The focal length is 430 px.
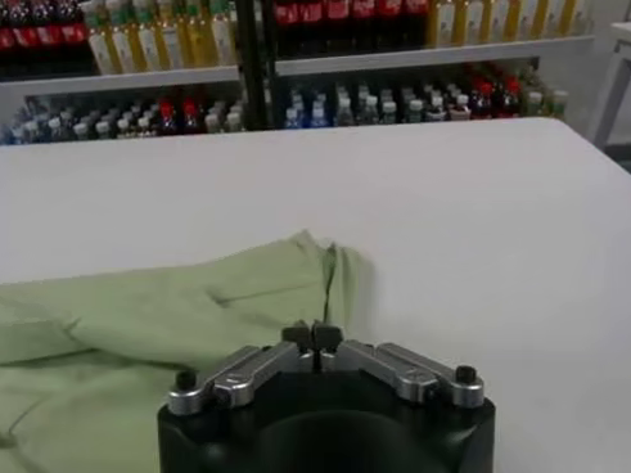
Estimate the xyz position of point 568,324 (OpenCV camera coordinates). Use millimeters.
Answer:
(173, 60, 294)

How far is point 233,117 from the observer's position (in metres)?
1.313

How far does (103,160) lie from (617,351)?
58.0cm

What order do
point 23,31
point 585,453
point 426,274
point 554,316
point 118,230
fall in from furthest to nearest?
point 23,31
point 118,230
point 426,274
point 554,316
point 585,453

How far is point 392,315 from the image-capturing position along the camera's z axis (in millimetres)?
309

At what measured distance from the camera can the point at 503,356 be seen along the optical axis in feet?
0.902

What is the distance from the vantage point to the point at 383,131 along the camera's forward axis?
0.578 m

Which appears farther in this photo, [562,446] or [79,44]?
[79,44]

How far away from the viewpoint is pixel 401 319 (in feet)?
1.000

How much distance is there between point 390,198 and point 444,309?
15.7 cm

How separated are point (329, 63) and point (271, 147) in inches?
29.62

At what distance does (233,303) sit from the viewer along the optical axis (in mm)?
322

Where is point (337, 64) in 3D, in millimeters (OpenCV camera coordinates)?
(60, -484, 1211)

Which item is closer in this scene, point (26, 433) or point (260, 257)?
point (26, 433)

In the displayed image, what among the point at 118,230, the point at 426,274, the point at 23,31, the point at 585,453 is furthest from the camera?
the point at 23,31

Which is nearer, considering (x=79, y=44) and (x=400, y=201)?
(x=400, y=201)

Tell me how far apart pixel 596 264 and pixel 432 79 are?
1245mm

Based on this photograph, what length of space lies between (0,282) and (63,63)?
1148 millimetres

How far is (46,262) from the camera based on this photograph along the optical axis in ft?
1.252

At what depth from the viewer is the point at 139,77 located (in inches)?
48.15

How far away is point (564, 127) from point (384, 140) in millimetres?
230

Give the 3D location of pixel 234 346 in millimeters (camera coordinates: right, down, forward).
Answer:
(-55, 74, 283)

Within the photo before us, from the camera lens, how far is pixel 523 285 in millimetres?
327
